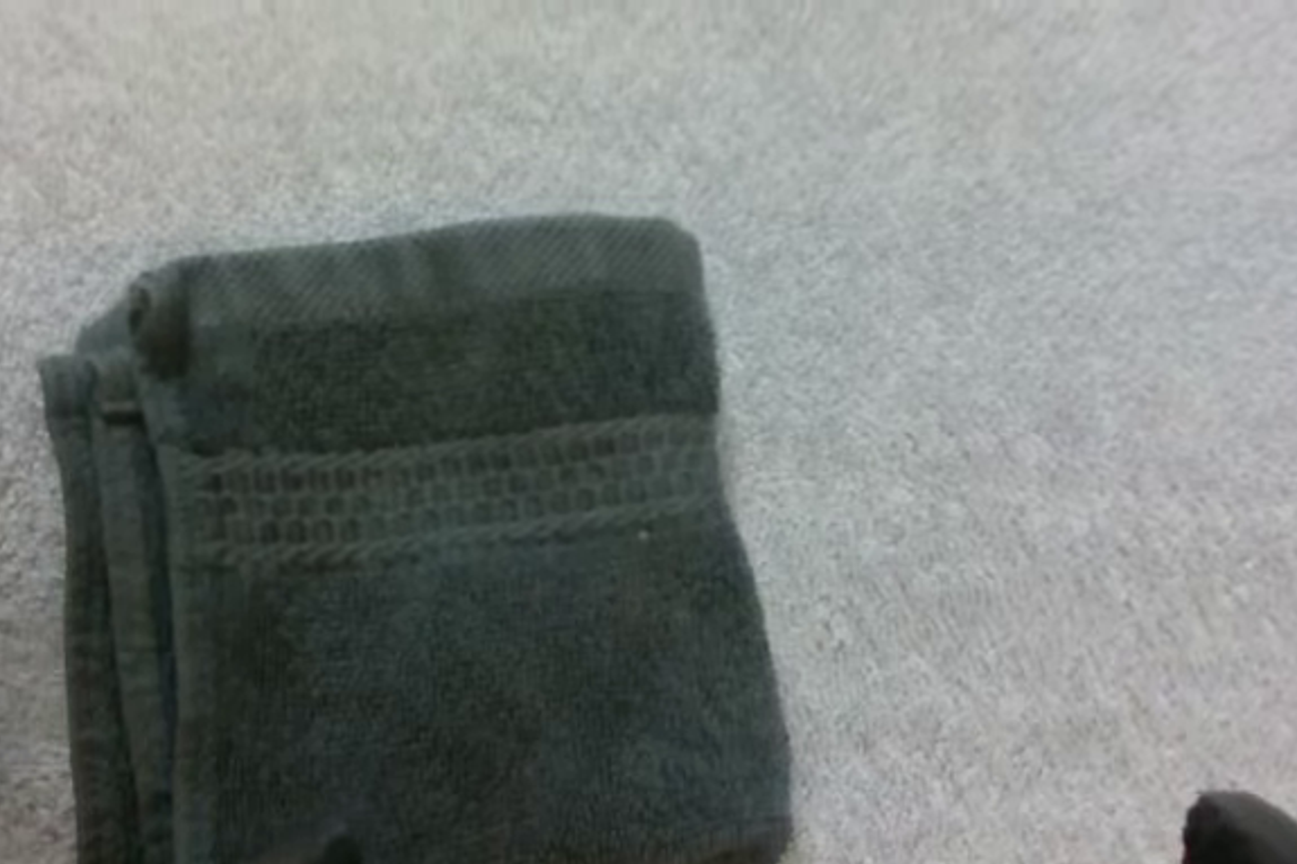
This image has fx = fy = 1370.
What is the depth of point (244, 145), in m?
0.342
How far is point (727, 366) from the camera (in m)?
0.345
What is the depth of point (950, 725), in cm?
33.3
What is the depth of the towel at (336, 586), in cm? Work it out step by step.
Real size ≈ 14.5 cm
Edges: (66, 618), (738, 540)
Apparent size = √((738 - 66)² + (618 - 540)²) = 677 px
Depth = focal length · real size / apparent size = 1370 · 14.5 / 677 = 29.3 cm
